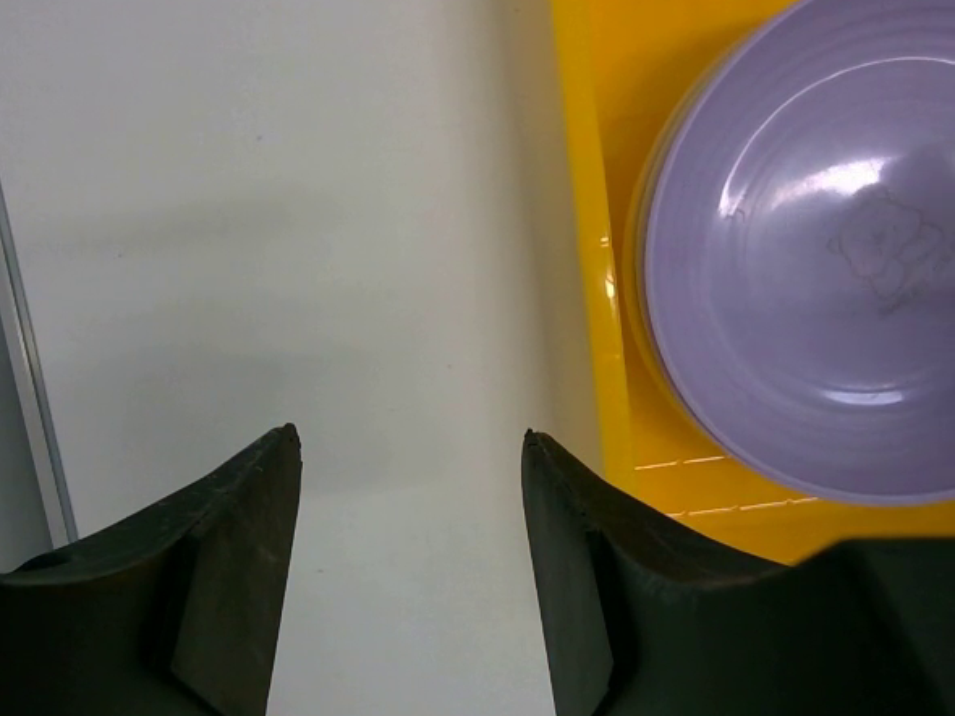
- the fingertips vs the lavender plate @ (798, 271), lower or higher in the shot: lower
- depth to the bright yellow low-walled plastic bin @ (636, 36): 28.1 cm
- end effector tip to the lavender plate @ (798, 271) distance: 18.0 cm
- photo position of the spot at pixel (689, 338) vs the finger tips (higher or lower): higher
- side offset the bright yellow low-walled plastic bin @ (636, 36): right 9.5 cm
